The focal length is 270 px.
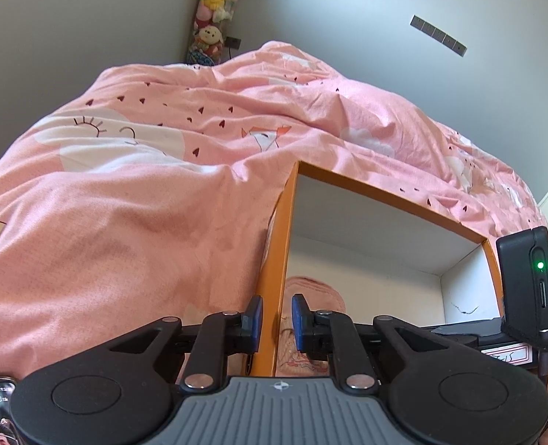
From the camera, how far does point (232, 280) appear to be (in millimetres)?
288

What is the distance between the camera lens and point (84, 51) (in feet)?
2.834

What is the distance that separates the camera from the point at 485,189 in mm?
762

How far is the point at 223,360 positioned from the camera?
0.070 m

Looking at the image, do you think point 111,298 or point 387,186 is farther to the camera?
point 387,186

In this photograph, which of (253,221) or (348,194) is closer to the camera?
(348,194)

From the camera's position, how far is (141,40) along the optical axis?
1.186m

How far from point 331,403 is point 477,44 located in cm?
223.4

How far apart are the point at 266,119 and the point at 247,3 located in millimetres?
1709

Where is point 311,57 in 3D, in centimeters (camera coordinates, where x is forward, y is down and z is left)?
(101.8, -70.7, -15.3)

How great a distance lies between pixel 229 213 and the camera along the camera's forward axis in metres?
0.325

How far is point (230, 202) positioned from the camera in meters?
0.328

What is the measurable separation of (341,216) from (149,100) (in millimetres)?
337

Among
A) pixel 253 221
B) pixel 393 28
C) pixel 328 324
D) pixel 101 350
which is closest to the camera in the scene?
pixel 101 350

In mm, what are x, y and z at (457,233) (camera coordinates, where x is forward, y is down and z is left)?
(307, 11, -243)

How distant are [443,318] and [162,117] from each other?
52.4 centimetres

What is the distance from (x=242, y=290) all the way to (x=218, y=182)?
128 mm

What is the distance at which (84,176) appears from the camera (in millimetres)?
178

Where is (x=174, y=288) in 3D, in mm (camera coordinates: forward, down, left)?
(186, 47, 72)

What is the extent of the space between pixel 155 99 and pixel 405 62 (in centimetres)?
181.7

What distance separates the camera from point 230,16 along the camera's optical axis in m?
1.517

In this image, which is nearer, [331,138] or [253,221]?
[253,221]

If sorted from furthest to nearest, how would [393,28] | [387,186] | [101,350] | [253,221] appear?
[393,28] → [387,186] → [253,221] → [101,350]
